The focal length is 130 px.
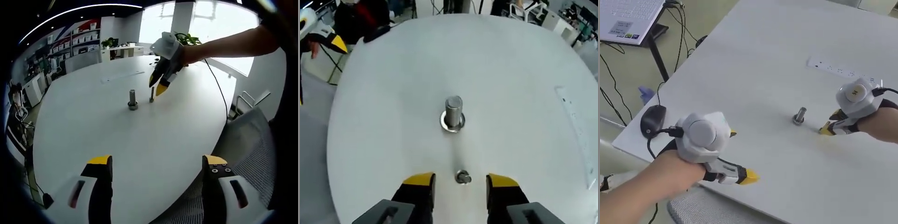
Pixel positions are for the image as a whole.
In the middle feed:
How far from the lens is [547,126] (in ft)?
0.63

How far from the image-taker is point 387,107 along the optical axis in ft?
0.69

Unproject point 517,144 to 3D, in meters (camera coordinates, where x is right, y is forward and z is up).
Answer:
(0.112, 0.179, -0.051)

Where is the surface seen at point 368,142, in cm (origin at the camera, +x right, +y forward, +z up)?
(-14.1, 18.0, -5.0)

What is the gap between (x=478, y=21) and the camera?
382 millimetres

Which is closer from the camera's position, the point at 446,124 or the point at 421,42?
the point at 446,124

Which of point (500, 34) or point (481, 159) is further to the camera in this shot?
point (500, 34)

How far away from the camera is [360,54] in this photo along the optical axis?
0.30m

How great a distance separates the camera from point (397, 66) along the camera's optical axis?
0.26 m

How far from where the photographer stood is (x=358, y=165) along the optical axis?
16.1 cm

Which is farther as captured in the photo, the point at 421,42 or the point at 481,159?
the point at 421,42

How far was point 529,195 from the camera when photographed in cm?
13.7

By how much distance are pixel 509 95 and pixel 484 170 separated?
14.7 cm

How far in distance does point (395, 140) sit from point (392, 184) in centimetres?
6.8

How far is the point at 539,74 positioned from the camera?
0.26 m

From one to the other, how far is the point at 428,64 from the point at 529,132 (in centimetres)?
24.3

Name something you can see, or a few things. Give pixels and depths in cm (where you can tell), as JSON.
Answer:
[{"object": "ring", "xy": [452, 123]}, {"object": "small upright bolt", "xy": [463, 176]}, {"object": "large upright bolt", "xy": [452, 112], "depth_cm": 14.1}]

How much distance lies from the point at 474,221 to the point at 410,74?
0.29 meters
